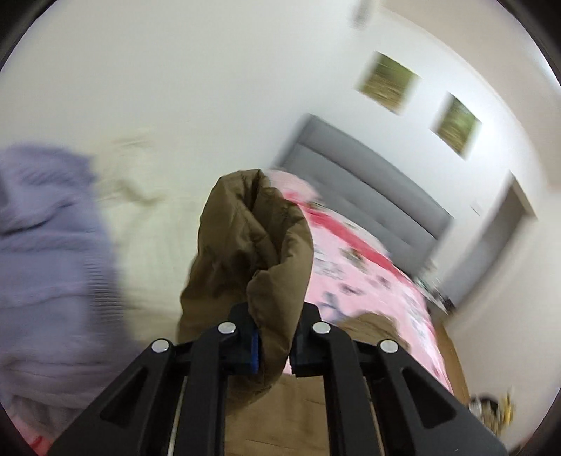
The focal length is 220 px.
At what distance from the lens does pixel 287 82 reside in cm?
82.1

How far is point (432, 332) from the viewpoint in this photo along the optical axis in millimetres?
911

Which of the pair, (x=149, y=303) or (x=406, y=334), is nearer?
(x=149, y=303)

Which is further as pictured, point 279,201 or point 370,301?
point 370,301

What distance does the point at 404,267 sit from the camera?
158.4 cm

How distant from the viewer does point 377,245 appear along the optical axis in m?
1.429

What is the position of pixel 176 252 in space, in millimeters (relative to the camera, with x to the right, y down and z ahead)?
(-180, 28, 350)

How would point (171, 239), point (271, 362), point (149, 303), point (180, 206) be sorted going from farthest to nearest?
point (180, 206) → point (171, 239) → point (149, 303) → point (271, 362)

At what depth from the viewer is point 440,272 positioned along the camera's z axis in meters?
1.732

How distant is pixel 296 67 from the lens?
775 millimetres

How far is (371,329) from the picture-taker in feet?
1.827

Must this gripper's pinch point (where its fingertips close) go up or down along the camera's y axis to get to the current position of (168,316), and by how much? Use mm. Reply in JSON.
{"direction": "down", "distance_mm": 85}

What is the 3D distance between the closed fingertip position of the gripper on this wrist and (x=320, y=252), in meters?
0.910

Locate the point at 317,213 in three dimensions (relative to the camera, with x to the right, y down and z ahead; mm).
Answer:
(242, -147, 1347)

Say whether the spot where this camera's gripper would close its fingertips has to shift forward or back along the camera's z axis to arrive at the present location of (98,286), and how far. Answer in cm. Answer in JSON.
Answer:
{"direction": "forward", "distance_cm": 7.8}

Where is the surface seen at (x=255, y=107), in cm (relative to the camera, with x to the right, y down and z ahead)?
(-9.4, -52.4, 76.7)

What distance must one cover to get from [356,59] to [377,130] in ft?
2.249

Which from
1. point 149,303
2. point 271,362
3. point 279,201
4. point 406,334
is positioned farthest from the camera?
point 406,334

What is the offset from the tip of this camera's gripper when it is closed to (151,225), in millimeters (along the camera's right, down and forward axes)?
(-230, -54, 215)

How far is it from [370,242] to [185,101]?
1.347 metres

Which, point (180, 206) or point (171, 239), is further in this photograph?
point (180, 206)

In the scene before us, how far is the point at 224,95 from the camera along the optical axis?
551 mm

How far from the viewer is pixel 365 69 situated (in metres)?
1.332

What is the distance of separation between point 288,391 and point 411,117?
6.564 feet

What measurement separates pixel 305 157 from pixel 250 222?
164.3 centimetres

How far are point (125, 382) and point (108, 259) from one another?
29.1cm

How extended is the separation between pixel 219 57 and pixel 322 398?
841 mm
